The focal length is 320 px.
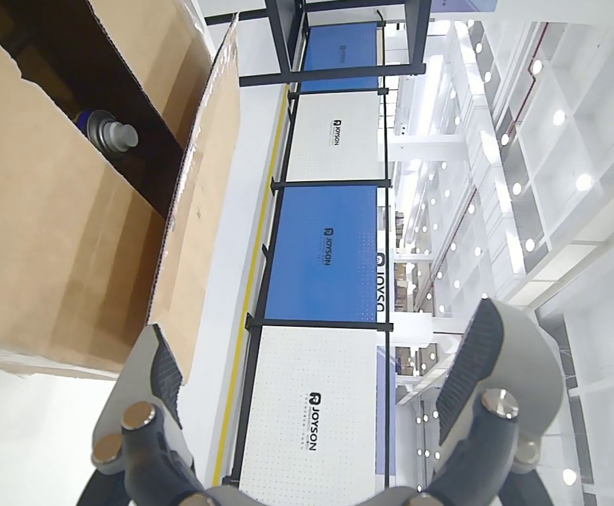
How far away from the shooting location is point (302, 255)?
2.74 metres

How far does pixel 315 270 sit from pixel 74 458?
234.9 cm

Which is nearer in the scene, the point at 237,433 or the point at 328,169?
the point at 237,433

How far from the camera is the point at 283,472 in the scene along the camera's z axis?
6.289 feet

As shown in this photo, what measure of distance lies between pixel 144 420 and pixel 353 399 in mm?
2276

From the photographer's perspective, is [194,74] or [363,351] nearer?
[194,74]

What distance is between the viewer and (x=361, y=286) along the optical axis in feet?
8.25

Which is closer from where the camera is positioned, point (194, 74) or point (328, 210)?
point (194, 74)

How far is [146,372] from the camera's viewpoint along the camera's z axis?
0.10 m

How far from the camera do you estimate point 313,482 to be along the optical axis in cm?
186.1

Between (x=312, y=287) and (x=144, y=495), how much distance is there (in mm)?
2518

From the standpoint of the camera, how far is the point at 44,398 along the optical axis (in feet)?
0.97

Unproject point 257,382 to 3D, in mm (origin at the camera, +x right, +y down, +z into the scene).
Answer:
(-385, 977, 2246)

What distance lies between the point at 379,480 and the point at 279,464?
2.172 feet

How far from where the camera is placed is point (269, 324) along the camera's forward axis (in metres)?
2.46

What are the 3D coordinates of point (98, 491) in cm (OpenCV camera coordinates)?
(-5.4, 6.0, 7.3)

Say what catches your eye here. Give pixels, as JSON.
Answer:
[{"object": "spray can", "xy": [105, 132]}]

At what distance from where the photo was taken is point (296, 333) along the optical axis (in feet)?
7.85
